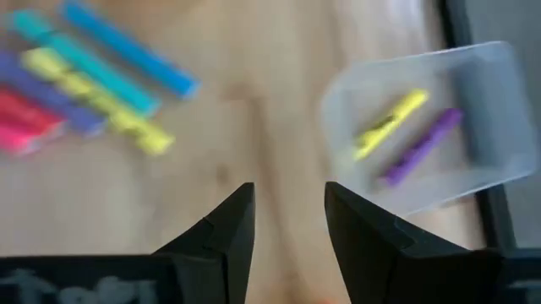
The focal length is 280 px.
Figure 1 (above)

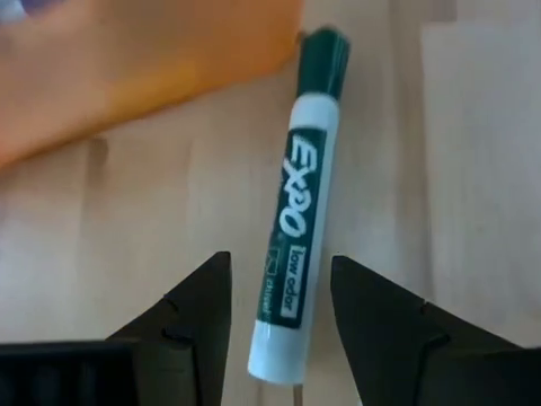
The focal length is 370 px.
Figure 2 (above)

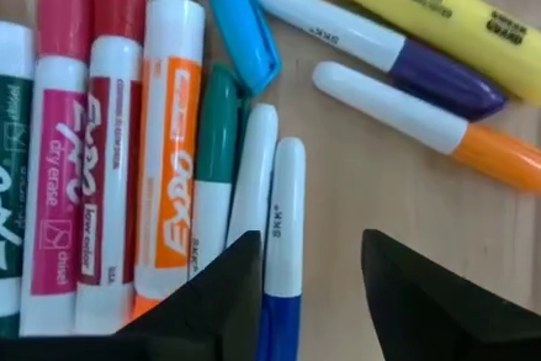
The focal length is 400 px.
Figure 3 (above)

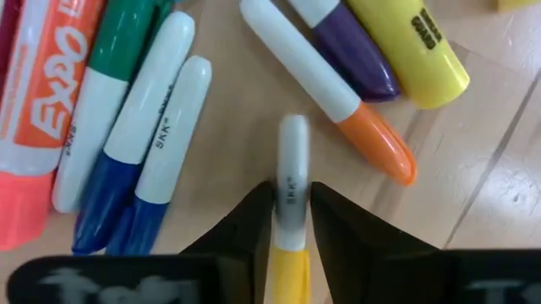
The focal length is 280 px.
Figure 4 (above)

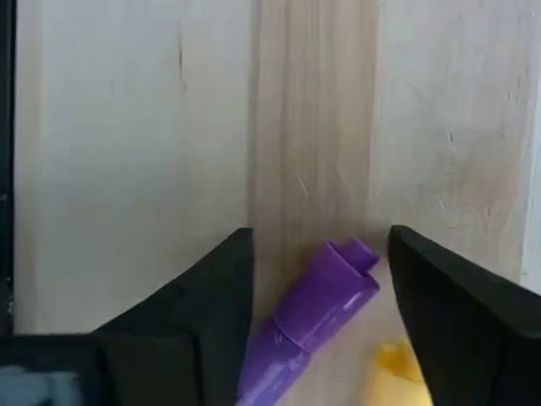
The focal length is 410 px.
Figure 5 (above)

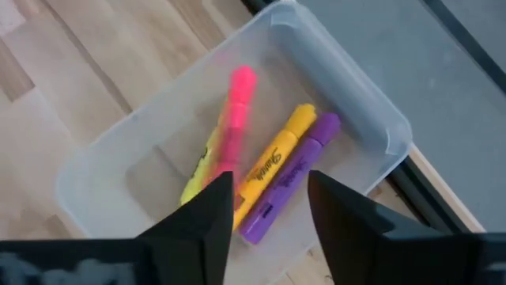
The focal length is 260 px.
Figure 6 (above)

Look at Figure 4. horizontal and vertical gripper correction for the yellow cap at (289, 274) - 0.3 cm left; 2.8 cm down
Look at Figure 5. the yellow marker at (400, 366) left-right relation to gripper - right
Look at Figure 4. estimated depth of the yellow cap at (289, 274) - 10.9 cm
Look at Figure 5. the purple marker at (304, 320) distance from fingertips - 2.0 cm
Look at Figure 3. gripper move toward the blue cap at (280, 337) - 1.1 cm left; 3.6 cm down; 0.9 cm forward
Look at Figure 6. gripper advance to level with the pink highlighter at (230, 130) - 9.6 cm
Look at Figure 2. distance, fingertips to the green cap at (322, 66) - 7.3 cm
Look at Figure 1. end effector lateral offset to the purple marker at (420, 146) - 15.0 cm right
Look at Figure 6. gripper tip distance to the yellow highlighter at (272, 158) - 9.2 cm
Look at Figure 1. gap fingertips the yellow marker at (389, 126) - 22.0 cm
